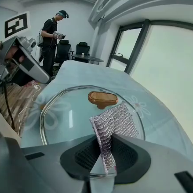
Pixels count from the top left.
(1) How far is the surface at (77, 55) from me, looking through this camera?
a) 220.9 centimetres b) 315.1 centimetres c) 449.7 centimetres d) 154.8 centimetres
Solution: d
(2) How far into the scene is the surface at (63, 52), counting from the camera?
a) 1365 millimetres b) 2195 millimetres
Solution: b
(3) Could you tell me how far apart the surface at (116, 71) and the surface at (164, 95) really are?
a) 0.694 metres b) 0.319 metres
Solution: a
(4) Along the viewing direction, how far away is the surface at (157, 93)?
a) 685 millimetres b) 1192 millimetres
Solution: a
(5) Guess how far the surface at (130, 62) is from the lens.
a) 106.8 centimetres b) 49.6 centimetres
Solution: a
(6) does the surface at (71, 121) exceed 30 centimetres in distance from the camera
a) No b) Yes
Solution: a
